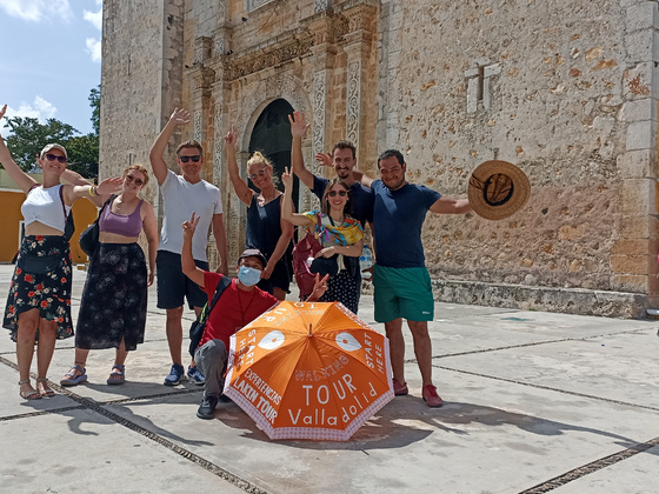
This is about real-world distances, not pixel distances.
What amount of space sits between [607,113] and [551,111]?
748 mm

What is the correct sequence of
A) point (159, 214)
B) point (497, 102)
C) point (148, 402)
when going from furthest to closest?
point (159, 214) > point (497, 102) > point (148, 402)

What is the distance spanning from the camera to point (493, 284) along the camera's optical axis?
9045 mm

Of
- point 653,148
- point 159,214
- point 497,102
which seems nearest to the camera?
point 653,148

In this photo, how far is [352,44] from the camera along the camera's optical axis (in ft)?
36.1

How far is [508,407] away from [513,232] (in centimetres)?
586

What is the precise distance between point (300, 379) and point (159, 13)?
15069mm

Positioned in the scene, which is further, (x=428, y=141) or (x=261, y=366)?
(x=428, y=141)

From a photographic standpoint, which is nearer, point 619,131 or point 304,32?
point 619,131

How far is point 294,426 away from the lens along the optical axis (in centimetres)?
261

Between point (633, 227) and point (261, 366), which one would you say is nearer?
point (261, 366)

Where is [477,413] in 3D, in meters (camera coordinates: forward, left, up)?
(3.22, -0.74, -0.84)

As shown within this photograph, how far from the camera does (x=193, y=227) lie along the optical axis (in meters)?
3.42

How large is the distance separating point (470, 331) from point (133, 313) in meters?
3.66

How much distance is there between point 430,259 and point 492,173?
671 centimetres

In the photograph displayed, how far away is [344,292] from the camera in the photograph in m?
3.68

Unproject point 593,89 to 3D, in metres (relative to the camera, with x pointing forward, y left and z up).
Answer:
(8.04, -3.31, 1.97)

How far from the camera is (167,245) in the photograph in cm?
390

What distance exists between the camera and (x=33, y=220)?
3.39 meters

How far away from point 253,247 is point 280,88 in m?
9.39

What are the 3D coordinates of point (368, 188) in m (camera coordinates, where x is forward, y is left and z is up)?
(3.78, -0.23, 0.35)

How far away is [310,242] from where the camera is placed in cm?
373

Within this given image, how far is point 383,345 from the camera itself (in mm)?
2955
